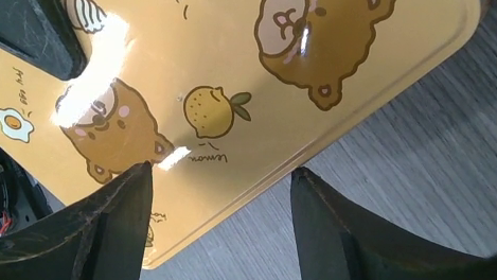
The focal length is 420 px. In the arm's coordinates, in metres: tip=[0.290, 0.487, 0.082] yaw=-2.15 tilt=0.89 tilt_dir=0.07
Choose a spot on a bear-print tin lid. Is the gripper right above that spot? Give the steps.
Bear-print tin lid: pixel (251, 11)
Spot straight below the gripper: (218, 174)
Gap right in the picture ≈ 0.022 m
Gap up in the picture ≈ 0.056 m
Picture right, in the arm's axes = (cos(yaw), sin(yaw)) = (cos(-2.15), sin(-2.15)) = (-0.547, -0.837)
Picture up, in the arm's axes = (-sin(yaw), cos(yaw)) = (0.837, -0.547)
Move = gap right · picture right + gap up · picture up = 0.022 · (-0.547, -0.837) + 0.056 · (0.837, -0.547) = (0.035, -0.049) m
Target = tip + move = (0.290, 0.487) + (0.035, -0.049) = (0.325, 0.438) m
Distance to move = √(0.035² + (-0.049)²) = 0.060 m
Lined up (within 0.02 m)? 0.060 ≥ 0.02, so no
